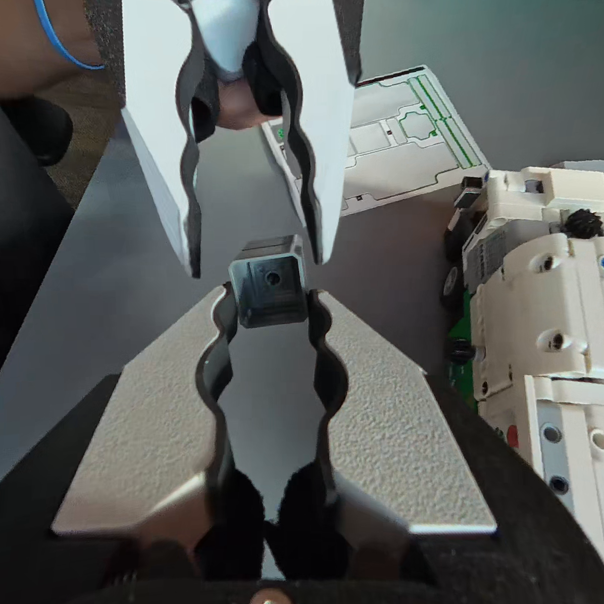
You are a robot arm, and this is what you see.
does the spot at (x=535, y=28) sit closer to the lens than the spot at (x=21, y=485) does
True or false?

False

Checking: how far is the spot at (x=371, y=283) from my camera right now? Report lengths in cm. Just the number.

26.5

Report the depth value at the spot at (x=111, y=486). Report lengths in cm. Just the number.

6.5

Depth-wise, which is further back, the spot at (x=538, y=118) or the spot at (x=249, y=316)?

spot at (x=538, y=118)

